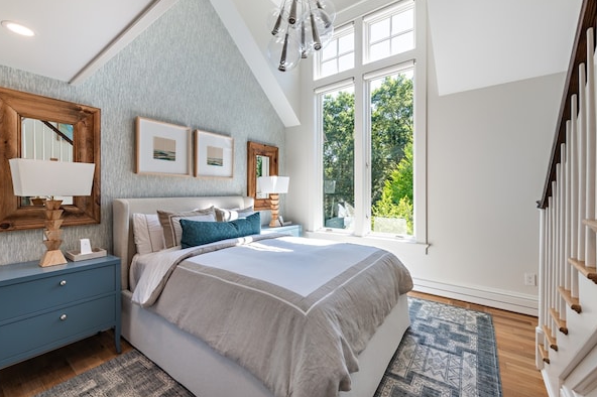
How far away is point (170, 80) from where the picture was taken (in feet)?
9.05

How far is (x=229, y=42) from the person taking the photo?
11.0 ft

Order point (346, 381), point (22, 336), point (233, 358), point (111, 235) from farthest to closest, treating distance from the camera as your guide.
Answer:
point (111, 235)
point (22, 336)
point (233, 358)
point (346, 381)

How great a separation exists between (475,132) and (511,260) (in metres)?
1.39

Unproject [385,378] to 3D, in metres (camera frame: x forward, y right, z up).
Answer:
(1.75, 0.56, -1.16)

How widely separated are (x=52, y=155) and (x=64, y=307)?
3.75ft

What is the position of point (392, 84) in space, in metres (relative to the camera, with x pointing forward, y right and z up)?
(3.49, 1.24, 1.51)

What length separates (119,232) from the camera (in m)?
2.25

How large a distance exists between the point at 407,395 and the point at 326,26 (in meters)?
2.48

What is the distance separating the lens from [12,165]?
1558 millimetres

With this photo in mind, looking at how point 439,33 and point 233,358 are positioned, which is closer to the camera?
point 233,358

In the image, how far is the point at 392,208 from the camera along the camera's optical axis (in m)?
3.54

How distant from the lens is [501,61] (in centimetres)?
258

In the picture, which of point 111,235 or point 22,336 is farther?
point 111,235

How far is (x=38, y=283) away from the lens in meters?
1.62

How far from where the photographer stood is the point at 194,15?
2932 mm

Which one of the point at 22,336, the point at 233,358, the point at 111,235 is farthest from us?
the point at 111,235

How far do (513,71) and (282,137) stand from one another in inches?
117

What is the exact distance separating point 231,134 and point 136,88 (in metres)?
1.20

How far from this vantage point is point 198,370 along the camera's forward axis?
155 centimetres

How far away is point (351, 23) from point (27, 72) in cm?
368

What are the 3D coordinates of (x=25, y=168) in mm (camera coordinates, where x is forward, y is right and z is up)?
(1538, -1617, 178)

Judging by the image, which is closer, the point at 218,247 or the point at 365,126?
the point at 218,247
